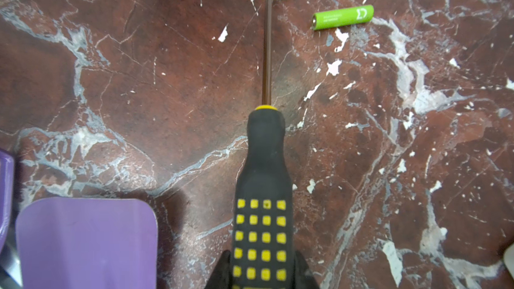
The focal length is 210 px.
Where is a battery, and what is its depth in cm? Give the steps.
Location: (355, 15)
Endpoints: (312, 22), (373, 12)
Size in the image = sqrt((373 - 312)^2 + (22 - 12)^2) = 62 px
Physical size ≈ 4.5 cm
Distance from the camera = focal length * physical size / size in the image = 210 * 4.5 / 62 = 15.2 cm
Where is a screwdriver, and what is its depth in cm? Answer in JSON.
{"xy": [263, 257], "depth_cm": 6.8}
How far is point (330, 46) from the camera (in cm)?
15.3
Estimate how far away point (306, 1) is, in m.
0.155
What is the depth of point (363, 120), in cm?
15.0
